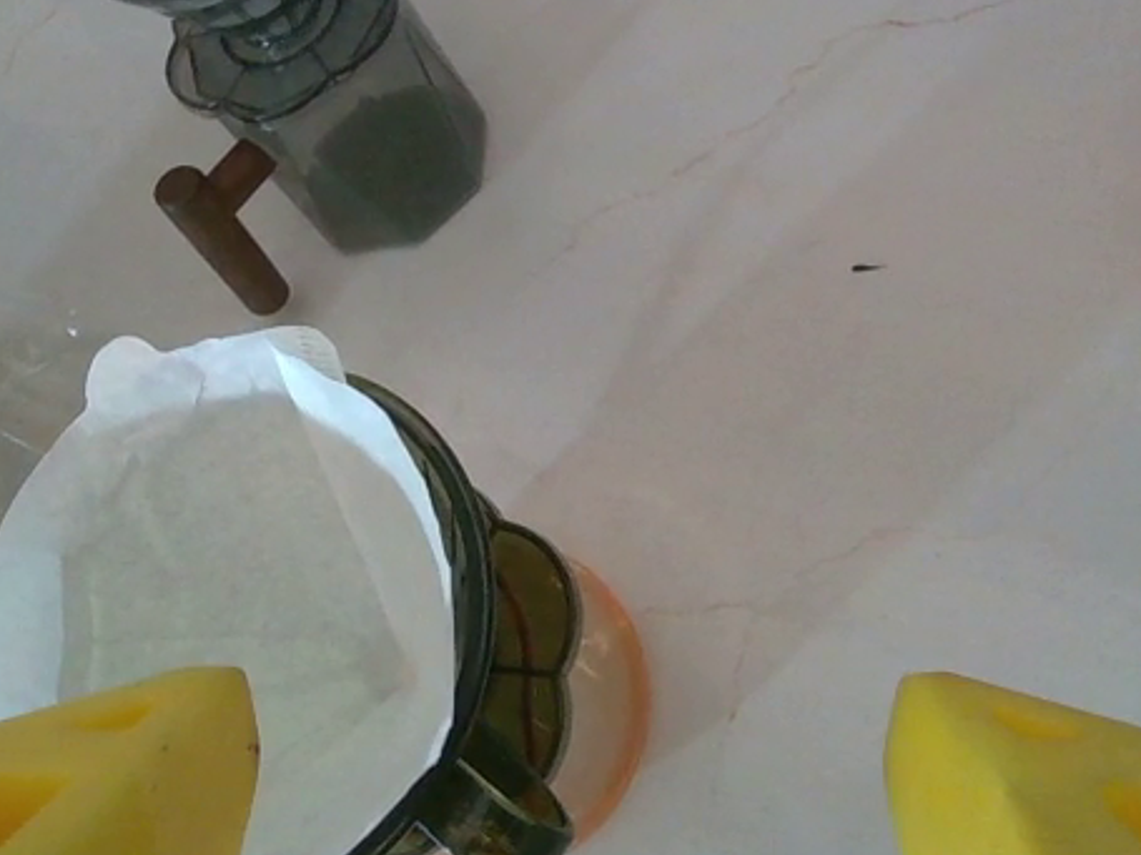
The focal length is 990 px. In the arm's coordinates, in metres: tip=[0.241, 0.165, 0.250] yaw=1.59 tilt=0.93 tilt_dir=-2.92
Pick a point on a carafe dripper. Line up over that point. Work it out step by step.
Carafe dripper: at (475, 605)
Where the gripper would land: (771, 792)
Error right in the picture ~ -0.036 m
Error up in the picture ~ 0.026 m
Picture right, in the arm's axes = (cos(yaw), sin(yaw)) = (cos(1.59), sin(1.59)) = (-0.019, 1.000)
Picture up, in the arm's axes = (-sin(yaw), cos(yaw)) = (-1.000, -0.019)
Move = error right * picture right + error up * picture up = -0.036 * (-0.019, 1.000) + 0.026 * (-1.000, -0.019) = (-0.025, -0.036) m
Goal = tip + move = (0.241, 0.165) + (-0.025, -0.036) = (0.216, 0.129) m
Distance to move = sqrt((-0.025)**2 + (-0.036)**2) = 0.044 m
Lined up already (within 0.02 m)? 0.044 >= 0.02, so no
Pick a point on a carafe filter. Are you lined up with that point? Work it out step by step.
Carafe filter: at (211, 567)
Where the gripper would land: (771, 792)
Error right in the picture ~ -0.106 m
Error up in the picture ~ 0.042 m
Picture right, in the arm's axes = (cos(yaw), sin(yaw)) = (cos(1.59), sin(1.59)) = (-0.019, 1.000)
Picture up, in the arm's axes = (-sin(yaw), cos(yaw)) = (-1.000, -0.019)
Move = error right * picture right + error up * picture up = -0.106 * (-0.019, 1.000) + 0.042 * (-1.000, -0.019) = (-0.040, -0.107) m
Goal = tip + move = (0.241, 0.165) + (-0.040, -0.107) = (0.201, 0.058) m
Distance to move = sqrt((-0.040)**2 + (-0.107)**2) = 0.114 m
Lined up (within 0.02 m)? 0.114 >= 0.02, so no
